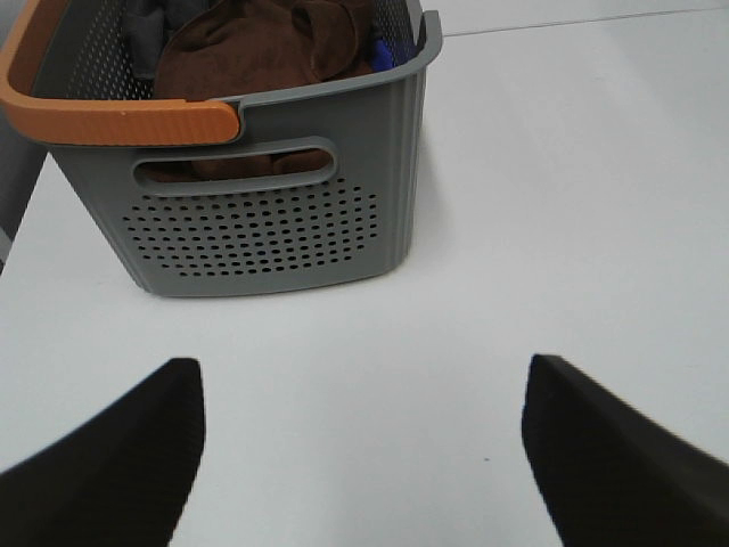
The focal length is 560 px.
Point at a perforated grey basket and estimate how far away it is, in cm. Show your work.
Position in the image: (330, 225)
Edge pixels: (117, 252), (421, 118)
Size in pixels = √((421 - 117)² + (252 - 118)²) = 332 px
Actual size ≈ 23.1 cm
Depth = focal length · actual size / size in pixels = 560 · 23.1 / 332 = 39.0 cm
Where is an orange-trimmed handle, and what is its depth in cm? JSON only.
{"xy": [168, 122], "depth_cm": 30.0}
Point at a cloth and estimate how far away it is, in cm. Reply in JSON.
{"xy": [153, 22], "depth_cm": 52.5}
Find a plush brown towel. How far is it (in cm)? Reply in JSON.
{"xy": [246, 46], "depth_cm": 52.5}
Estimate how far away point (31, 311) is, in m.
0.45
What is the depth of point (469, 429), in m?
0.37
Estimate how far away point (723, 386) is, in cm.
38.6
